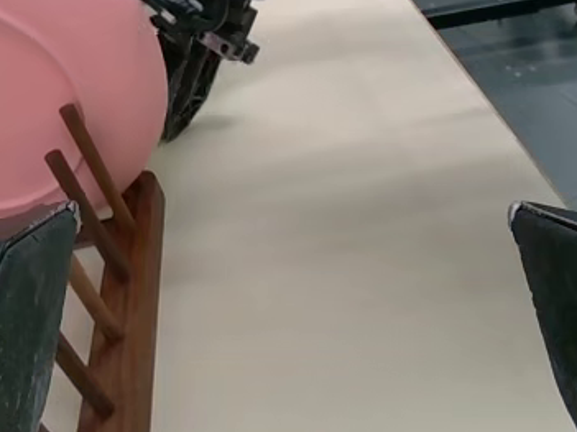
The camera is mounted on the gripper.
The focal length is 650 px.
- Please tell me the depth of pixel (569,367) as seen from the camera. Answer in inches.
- 3.6 in
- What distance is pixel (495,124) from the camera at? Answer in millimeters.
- 376 mm
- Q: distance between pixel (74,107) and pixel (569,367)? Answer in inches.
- 10.8 in
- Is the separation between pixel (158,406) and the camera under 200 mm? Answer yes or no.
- no
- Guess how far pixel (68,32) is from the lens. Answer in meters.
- 0.296 m
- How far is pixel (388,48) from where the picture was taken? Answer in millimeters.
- 468 mm
